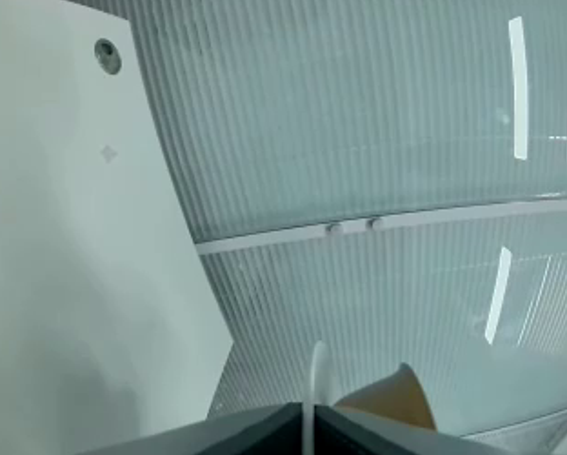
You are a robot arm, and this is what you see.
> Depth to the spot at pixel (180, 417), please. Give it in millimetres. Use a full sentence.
The depth of the spot at pixel (180, 417) is 434 millimetres.
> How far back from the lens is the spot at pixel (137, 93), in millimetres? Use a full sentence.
Along the camera's viewing axis, the spot at pixel (137, 93) is 495 millimetres out.
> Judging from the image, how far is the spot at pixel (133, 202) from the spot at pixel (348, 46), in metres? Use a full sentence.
The direct distance between the spot at pixel (133, 202) and the spot at pixel (348, 46) works out to 0.504 metres.
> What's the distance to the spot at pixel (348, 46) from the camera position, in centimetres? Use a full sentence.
The range from the camera to the spot at pixel (348, 46) is 51.6 centimetres.
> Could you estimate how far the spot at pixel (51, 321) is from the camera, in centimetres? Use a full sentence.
From the lens, the spot at pixel (51, 321) is about 26.7 centimetres away.
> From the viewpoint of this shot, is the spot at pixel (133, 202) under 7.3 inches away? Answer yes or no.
no
